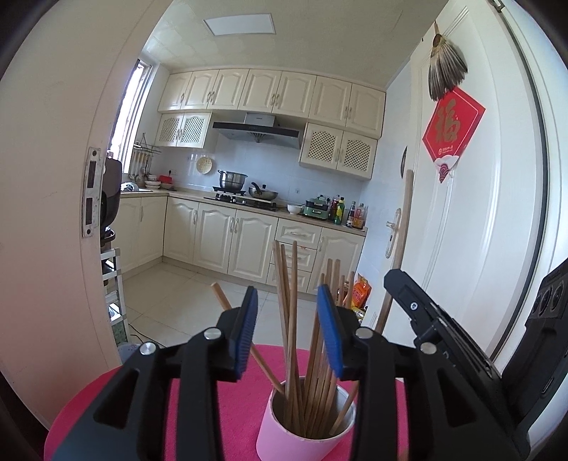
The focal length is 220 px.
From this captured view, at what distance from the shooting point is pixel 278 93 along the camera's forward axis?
191.8 cm

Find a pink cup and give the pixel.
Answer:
(284, 436)

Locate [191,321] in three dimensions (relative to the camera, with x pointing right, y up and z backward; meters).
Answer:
(-0.685, -0.605, -1.395)

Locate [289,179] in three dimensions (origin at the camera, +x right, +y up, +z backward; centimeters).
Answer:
(4.0, 65.2, -239.3)

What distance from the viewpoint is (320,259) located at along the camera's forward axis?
6.666 ft

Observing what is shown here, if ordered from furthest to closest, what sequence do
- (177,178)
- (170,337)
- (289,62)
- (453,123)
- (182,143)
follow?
1. (177,178)
2. (182,143)
3. (289,62)
4. (170,337)
5. (453,123)

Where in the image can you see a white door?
[479, 230]

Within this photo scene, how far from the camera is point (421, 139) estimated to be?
2.580 feet

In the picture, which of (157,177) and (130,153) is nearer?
(130,153)

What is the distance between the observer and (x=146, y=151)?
2.130 metres

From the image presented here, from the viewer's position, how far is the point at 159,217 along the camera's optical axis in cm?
200.1

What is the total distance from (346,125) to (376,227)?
41.96 inches

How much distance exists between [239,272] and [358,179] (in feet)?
5.324

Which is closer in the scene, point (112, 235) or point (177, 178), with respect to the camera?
point (112, 235)

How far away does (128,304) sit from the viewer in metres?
1.304

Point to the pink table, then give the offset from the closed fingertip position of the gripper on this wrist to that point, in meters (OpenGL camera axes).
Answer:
[241,409], offset (-0.060, -0.196, -0.091)

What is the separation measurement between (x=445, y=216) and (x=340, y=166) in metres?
1.671

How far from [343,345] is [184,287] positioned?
2.056m

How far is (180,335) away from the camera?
1.208 metres

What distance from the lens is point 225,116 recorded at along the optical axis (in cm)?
216.2
